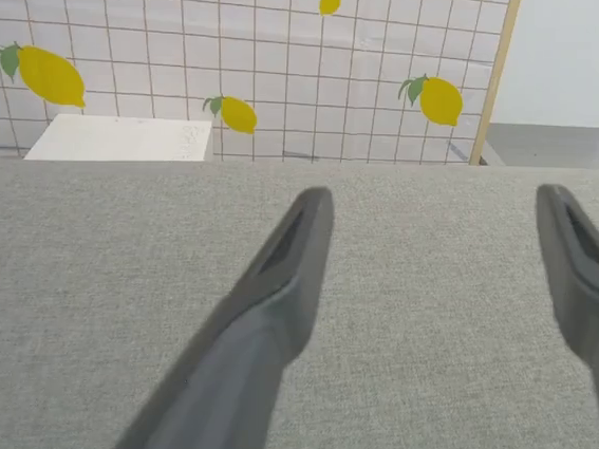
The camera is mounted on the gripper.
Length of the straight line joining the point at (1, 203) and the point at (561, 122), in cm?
~106.4 cm
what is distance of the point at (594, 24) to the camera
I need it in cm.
~91.0 cm
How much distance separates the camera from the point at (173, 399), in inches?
~2.8 in
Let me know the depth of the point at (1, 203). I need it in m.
~0.316 m
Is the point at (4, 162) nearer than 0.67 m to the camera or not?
yes
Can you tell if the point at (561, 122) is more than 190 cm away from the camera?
no
